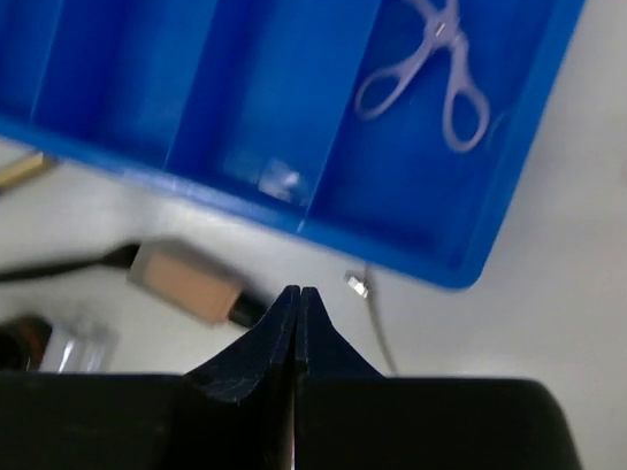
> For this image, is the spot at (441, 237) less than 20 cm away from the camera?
no
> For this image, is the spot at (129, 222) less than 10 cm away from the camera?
no
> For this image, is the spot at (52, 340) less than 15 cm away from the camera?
no
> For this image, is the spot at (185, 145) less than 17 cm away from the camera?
no
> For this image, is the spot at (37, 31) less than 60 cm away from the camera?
yes
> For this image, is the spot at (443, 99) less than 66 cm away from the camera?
yes
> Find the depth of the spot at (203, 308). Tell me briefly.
Close to 28.6 cm.
